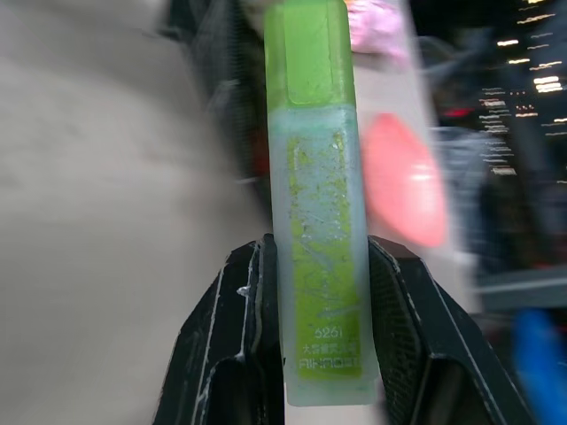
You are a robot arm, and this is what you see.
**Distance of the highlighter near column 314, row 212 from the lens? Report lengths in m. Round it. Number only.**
0.09

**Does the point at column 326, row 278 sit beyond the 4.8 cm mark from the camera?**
yes

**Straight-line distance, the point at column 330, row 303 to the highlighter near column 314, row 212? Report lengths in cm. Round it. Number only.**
2

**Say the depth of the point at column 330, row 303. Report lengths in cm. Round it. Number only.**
8

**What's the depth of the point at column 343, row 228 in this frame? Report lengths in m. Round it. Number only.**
0.09

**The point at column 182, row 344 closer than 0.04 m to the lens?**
no

